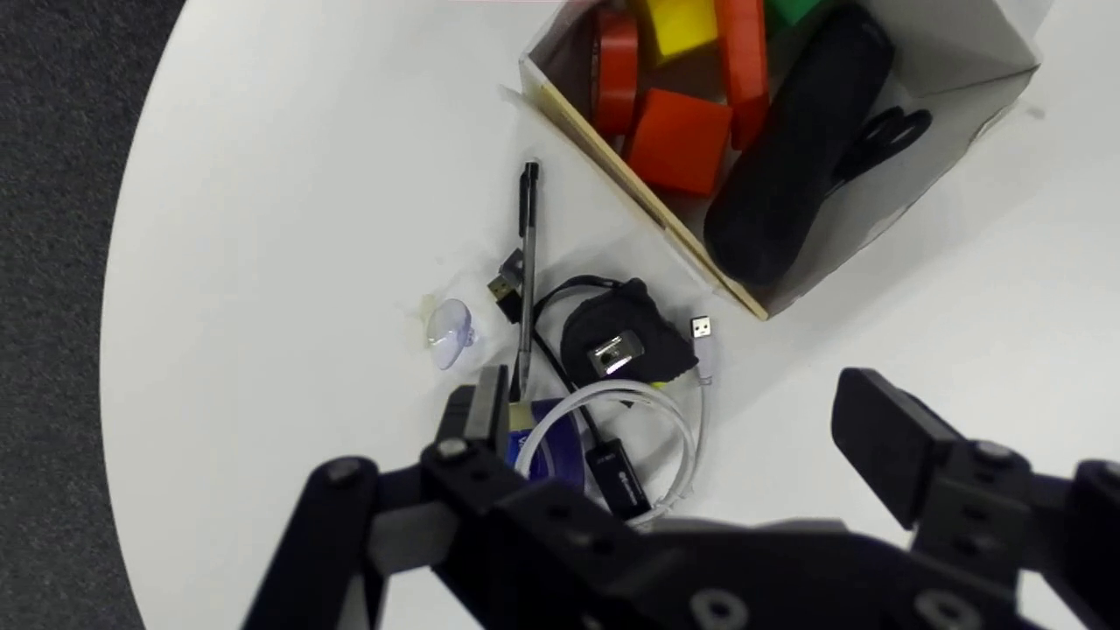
The black tape measure at [647, 338] lies at a distance from the pen at [529, 262] of about 88 mm.
From the image, the width of the red block at [681, 140] is estimated at 51 mm.
The photo places the black case at [801, 148] at a depth of 302 mm.
The distance from the camera to the black tape measure at [647, 338] is 367 mm.
